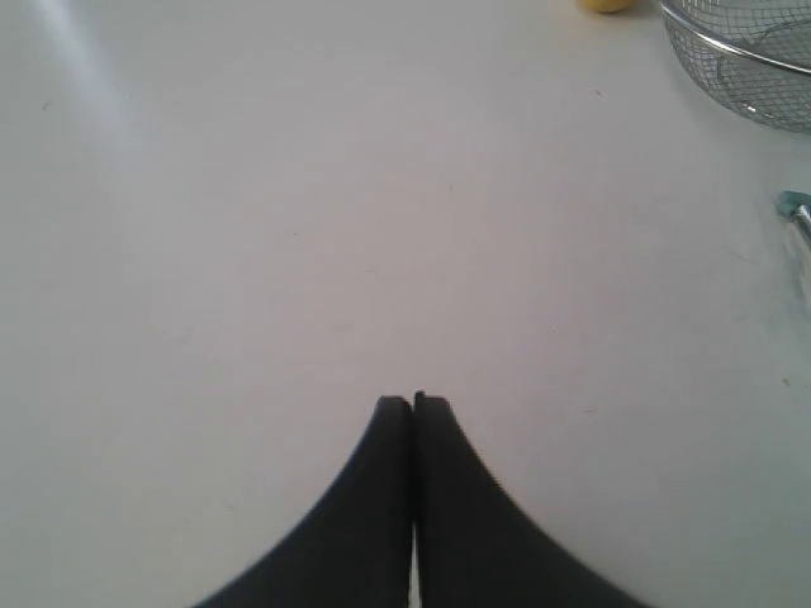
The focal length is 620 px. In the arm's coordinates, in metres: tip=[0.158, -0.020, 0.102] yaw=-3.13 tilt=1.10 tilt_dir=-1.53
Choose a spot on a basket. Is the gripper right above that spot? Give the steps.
Basket: at (744, 50)
Spot straight below the gripper: (423, 602)
Offset right in the picture ≈ 0.150 m
Offset up in the picture ≈ 0.209 m
Picture right, in the arm's axes = (cos(yaw), sin(yaw)) = (cos(-3.13), sin(-3.13)) = (-1.000, -0.012)
Picture up, in the arm's axes = (-sin(yaw), cos(yaw)) = (0.012, -1.000)
Move = offset right × picture right + offset up × picture up = 0.150 × (-1.000, -0.012) + 0.209 × (0.012, -1.000) = (-0.147, -0.211) m
Target = tip + move = (0.158, -0.020) + (-0.147, -0.211) = (0.011, -0.231) m
Length of the move = √((-0.147)² + (-0.211)²) = 0.257 m
Lined up (within 0.02 m)? 0.257 ≥ 0.02, so no
